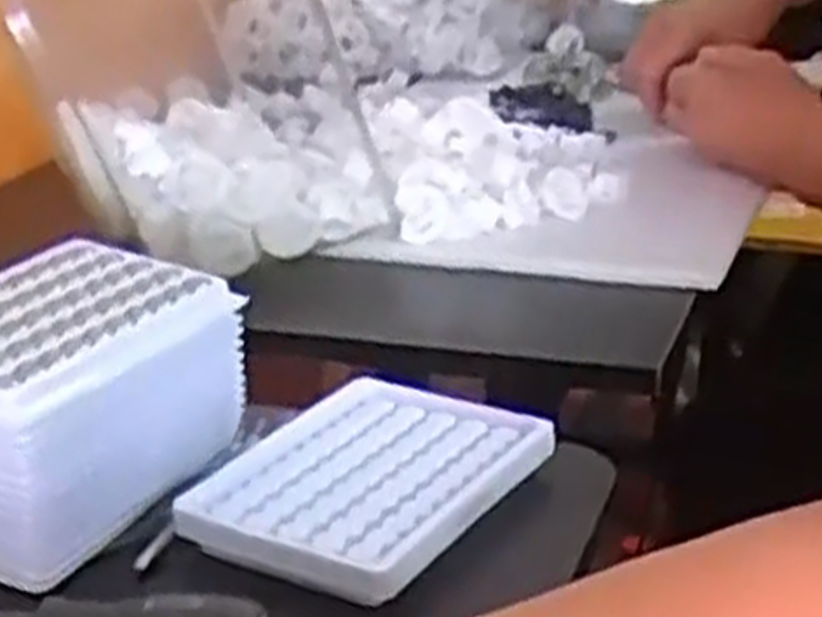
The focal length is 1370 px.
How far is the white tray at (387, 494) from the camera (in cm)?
53.9
